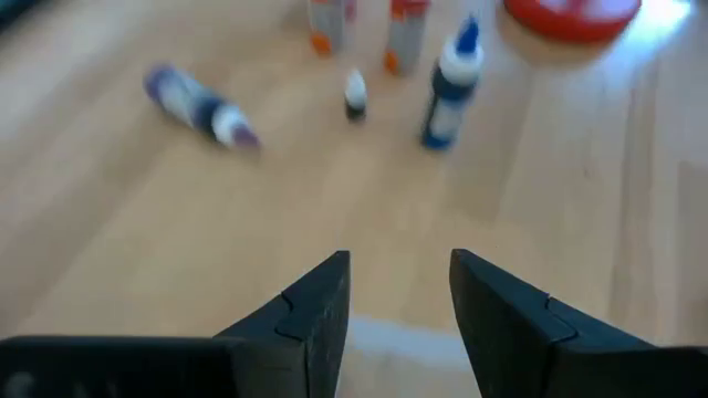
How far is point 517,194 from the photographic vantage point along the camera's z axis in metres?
0.31

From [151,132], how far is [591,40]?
18.18 inches

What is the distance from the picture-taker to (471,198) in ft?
0.99

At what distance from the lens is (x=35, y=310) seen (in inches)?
9.71

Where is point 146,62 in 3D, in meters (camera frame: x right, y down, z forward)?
(-0.214, -0.143, 0.361)

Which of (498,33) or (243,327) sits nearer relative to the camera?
(243,327)

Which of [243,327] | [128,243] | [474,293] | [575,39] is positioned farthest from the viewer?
[575,39]

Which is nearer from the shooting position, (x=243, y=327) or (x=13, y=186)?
(x=243, y=327)

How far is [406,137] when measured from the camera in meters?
0.33

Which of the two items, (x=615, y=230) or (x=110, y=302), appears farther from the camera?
(x=615, y=230)

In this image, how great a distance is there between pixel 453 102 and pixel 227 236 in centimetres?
19.9

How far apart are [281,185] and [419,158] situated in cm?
12.3

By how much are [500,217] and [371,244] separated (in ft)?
0.36

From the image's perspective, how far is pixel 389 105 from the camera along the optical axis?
347 mm

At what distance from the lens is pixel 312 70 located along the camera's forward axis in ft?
1.20

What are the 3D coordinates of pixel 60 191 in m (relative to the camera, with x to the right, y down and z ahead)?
(-0.242, -0.009, 0.289)

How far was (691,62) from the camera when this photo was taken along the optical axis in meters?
0.39

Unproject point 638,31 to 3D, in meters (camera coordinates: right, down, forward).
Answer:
(0.330, -0.201, 0.416)

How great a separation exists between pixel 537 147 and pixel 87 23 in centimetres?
48.3

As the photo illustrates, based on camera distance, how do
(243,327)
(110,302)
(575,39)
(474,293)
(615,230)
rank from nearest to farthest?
1. (243,327)
2. (474,293)
3. (110,302)
4. (615,230)
5. (575,39)

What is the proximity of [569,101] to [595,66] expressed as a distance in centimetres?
6.8

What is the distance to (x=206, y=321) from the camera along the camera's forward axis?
0.25m

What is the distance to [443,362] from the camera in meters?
0.24
